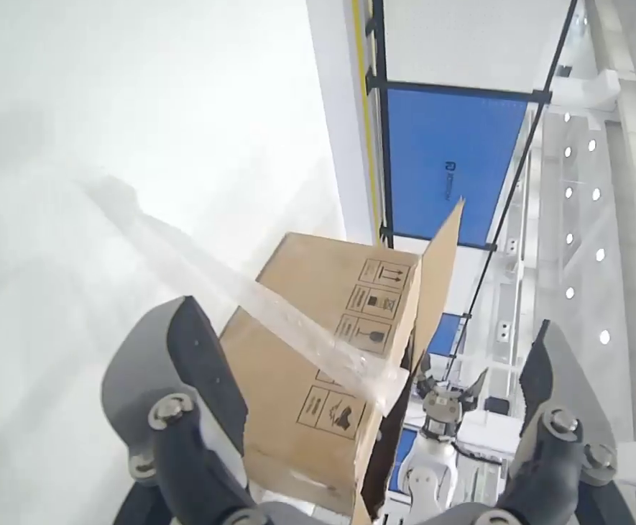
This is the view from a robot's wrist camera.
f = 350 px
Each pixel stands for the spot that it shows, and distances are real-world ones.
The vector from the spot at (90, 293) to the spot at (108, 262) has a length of 2.1 cm.
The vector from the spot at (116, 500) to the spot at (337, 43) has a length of 209.6 cm.
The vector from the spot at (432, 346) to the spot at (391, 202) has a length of 306.1 cm.
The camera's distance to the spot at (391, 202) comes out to 316.5 cm.
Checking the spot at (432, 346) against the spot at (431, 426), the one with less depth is the spot at (431, 426).
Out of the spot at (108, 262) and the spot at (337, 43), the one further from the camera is the spot at (337, 43).
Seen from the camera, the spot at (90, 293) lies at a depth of 21.5 cm.
